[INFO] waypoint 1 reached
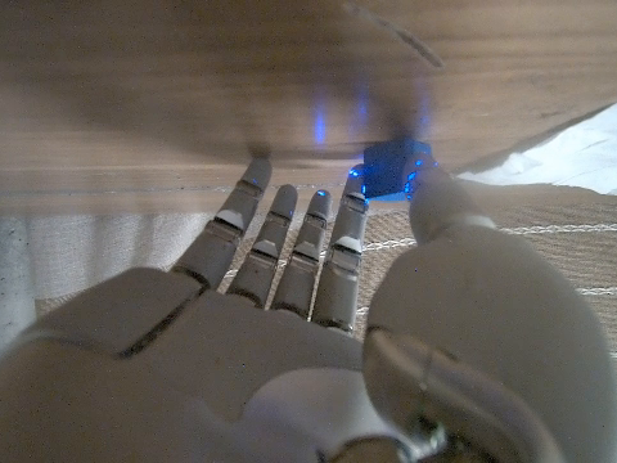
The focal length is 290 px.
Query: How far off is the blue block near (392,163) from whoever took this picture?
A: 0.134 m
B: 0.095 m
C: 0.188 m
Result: A
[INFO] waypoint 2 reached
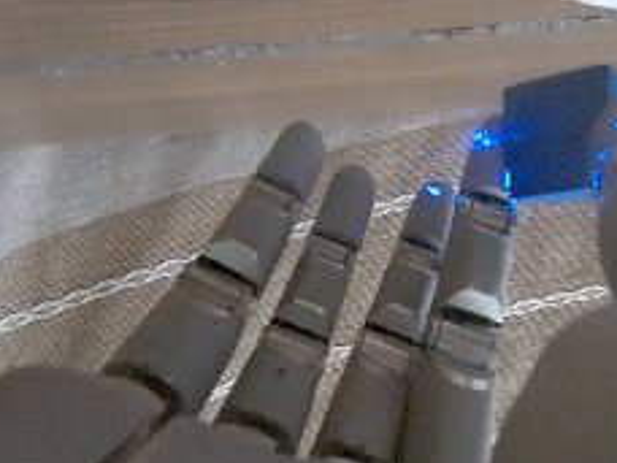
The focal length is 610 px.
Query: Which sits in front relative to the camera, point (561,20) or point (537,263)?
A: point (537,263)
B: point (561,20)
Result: B
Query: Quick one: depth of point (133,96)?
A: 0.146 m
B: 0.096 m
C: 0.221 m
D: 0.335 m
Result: D
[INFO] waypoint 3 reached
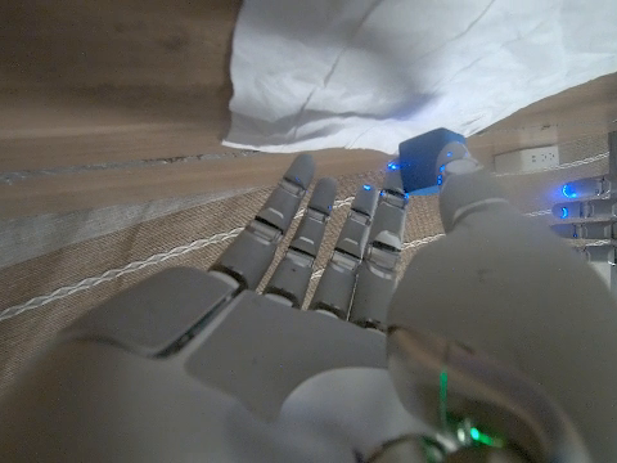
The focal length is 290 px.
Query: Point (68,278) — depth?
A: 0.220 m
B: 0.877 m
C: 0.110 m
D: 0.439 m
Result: D
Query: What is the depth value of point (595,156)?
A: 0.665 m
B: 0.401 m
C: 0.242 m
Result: A
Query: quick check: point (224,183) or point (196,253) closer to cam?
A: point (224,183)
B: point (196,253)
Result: A
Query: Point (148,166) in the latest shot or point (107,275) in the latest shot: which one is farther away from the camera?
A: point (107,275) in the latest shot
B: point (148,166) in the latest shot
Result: A
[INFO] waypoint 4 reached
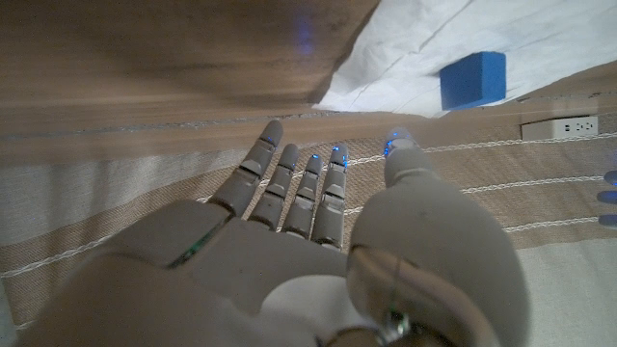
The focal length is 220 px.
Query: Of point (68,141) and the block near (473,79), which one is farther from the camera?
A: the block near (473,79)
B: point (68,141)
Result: B
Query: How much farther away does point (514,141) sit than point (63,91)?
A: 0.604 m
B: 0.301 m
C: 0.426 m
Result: C
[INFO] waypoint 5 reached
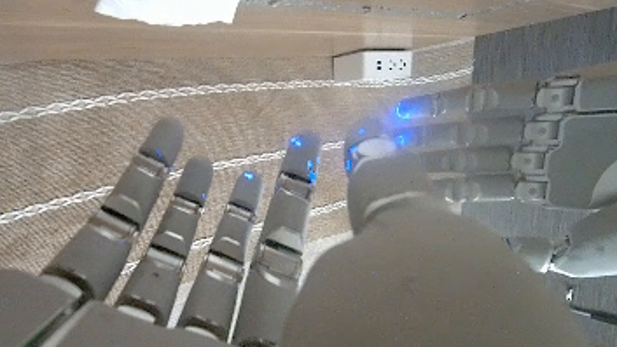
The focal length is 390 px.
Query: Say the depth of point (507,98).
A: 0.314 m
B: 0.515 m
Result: A
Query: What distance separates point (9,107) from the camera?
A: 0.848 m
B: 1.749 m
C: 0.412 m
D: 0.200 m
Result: C
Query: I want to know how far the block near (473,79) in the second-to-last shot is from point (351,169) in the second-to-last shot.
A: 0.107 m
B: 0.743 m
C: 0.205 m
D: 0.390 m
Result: D
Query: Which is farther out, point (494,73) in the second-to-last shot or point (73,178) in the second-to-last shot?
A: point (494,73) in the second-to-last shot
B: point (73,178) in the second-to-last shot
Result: B
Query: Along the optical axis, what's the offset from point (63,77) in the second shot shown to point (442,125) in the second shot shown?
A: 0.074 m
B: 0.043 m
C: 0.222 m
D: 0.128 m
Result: C
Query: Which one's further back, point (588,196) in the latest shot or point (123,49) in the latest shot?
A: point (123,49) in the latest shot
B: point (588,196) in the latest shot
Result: A
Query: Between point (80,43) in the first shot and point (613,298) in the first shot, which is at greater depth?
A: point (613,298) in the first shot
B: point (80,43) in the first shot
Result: A
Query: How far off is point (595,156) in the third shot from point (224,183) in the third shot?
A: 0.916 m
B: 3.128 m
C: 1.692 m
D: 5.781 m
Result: A
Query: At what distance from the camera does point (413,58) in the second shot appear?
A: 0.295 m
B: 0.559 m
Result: A
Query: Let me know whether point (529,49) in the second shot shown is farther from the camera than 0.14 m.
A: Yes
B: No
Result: A
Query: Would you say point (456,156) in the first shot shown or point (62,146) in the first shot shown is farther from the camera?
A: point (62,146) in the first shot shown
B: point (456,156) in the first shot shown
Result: B
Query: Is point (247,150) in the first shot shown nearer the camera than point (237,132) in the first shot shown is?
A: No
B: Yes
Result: A
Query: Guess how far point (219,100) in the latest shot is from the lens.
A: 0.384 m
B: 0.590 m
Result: B
